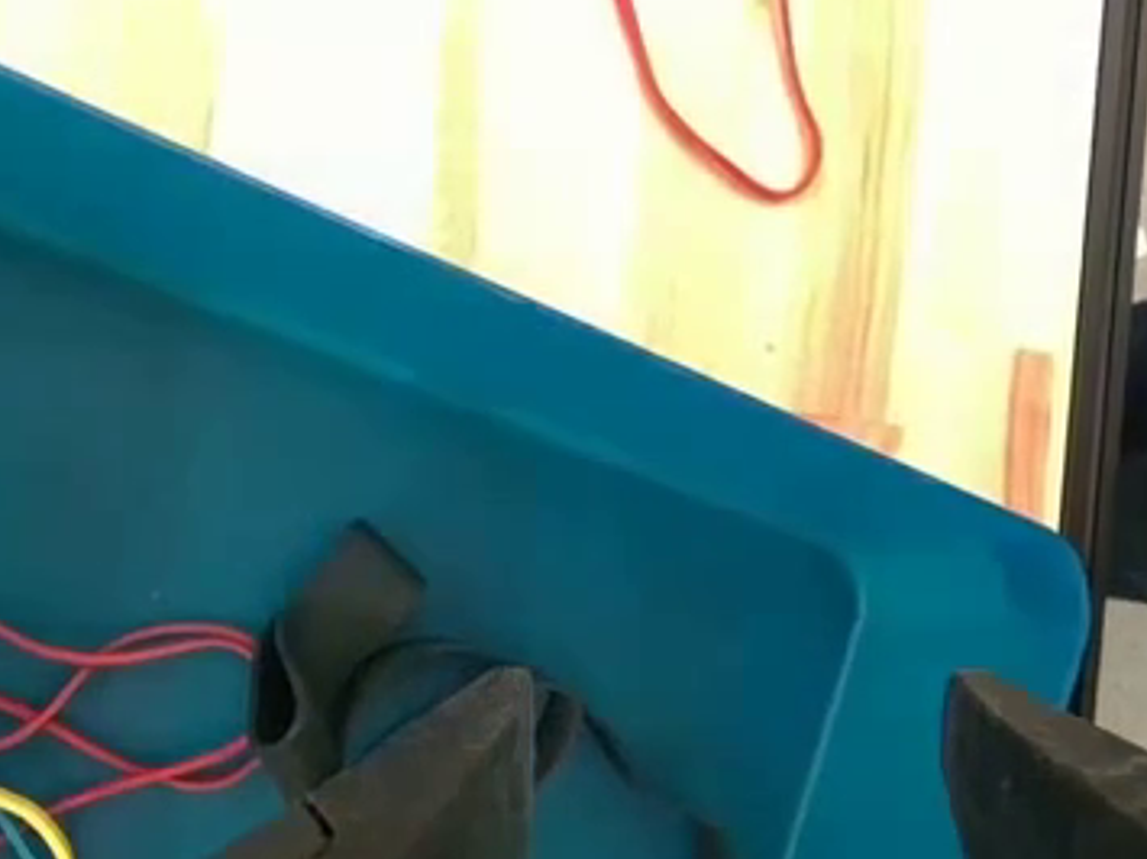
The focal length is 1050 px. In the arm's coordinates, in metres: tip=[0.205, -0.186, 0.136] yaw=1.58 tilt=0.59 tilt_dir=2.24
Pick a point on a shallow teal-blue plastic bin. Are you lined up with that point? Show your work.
Shallow teal-blue plastic bin: pixel (27, 379)
Where the gripper would land: (422, 624)
Offset right in the image ≈ -0.073 m
Offset up in the image ≈ 0.049 m
Image right, in the arm's axes = (cos(yaw), sin(yaw)) = (cos(1.58), sin(1.58)) = (-0.009, 1.000)
Image up, in the arm's axes = (-sin(yaw), cos(yaw)) = (-1.000, -0.009)
Move = offset right × image right + offset up × image up = -0.073 × (-0.009, 1.000) + 0.049 × (-1.000, -0.009) = (-0.048, -0.073) m
Goal = tip + move = (0.205, -0.186) + (-0.048, -0.073) = (0.157, -0.259) m
Distance to move = √((-0.048)² + (-0.073)²) = 0.087 m
Lined up (within 0.02 m)? 0.087 ≥ 0.02, so no
